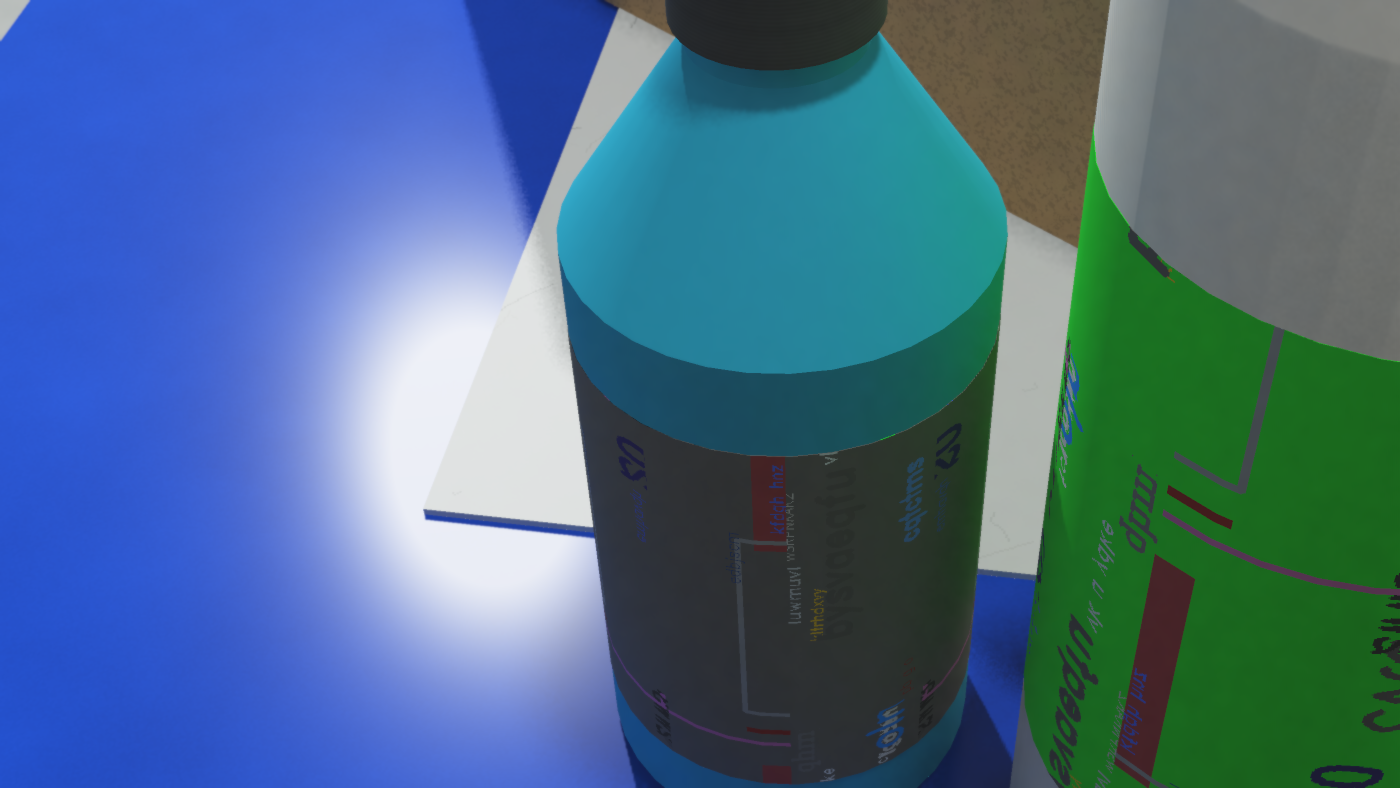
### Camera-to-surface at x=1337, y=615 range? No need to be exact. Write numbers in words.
Twenty-two centimetres.

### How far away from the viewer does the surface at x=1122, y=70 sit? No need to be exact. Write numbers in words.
Twenty centimetres.

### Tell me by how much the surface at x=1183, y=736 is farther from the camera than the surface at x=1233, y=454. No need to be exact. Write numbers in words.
Four centimetres.

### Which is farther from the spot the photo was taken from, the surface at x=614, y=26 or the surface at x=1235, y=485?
The surface at x=614, y=26.

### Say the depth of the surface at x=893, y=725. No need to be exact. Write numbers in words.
Thirty-one centimetres.

